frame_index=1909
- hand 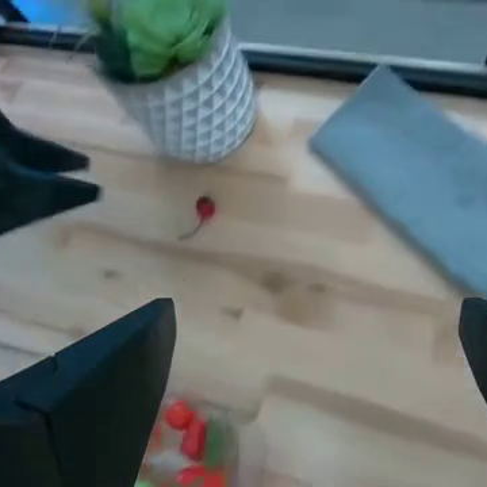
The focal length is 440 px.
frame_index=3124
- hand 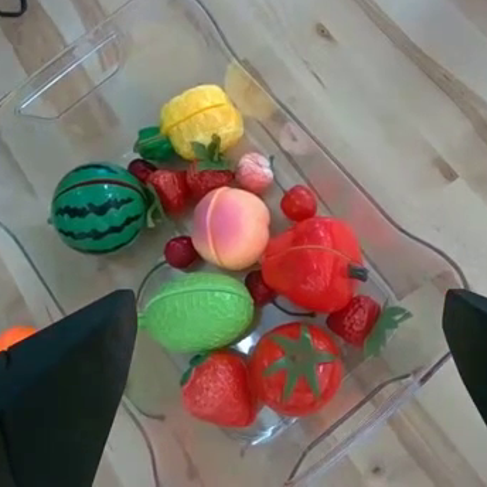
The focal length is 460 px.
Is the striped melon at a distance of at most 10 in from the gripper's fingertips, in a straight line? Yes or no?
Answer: yes
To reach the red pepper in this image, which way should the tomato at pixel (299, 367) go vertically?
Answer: up
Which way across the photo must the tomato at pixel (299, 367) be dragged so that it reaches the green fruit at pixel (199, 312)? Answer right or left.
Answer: left
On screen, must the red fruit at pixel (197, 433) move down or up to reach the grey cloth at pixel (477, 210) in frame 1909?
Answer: up
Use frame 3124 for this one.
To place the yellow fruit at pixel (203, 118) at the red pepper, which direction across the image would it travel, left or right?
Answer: right
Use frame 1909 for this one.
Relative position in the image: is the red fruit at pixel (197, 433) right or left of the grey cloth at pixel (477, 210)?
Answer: left
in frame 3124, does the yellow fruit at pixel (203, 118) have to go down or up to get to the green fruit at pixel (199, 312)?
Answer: down
